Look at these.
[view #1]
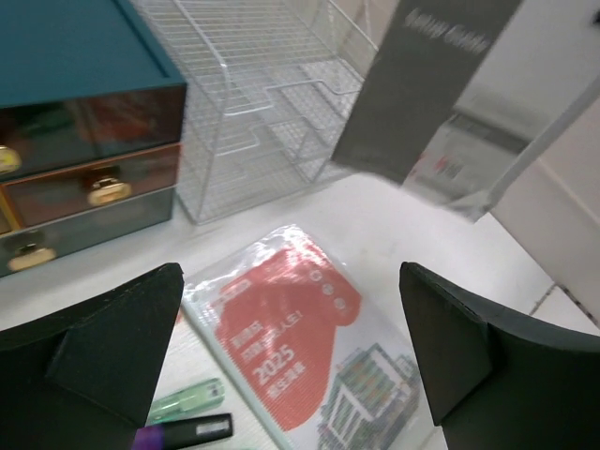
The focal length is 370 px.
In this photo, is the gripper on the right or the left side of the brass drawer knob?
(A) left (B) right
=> (B) right
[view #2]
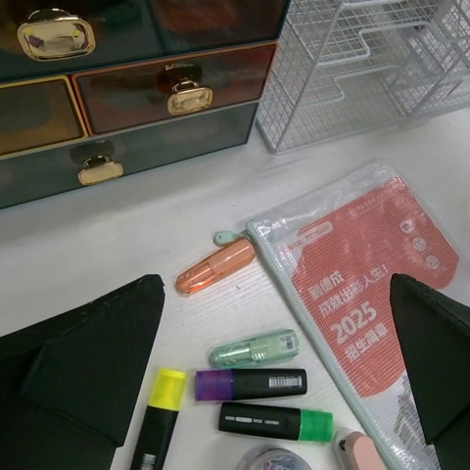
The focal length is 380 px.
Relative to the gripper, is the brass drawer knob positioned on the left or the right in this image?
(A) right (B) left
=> (B) left
